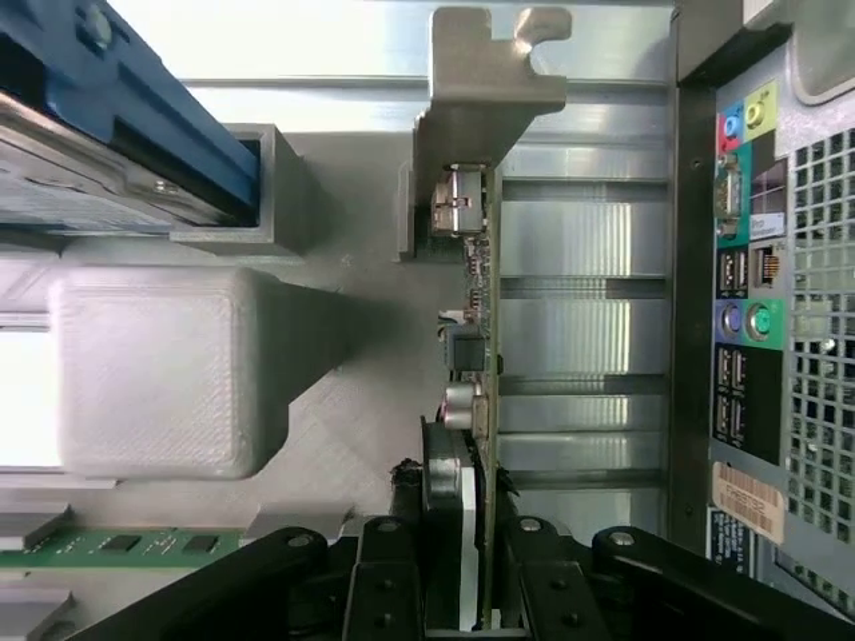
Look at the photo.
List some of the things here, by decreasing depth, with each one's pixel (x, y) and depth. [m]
- blue metal device: [78, 64]; 0.078 m
- white plastic box: [166, 373]; 0.065 m

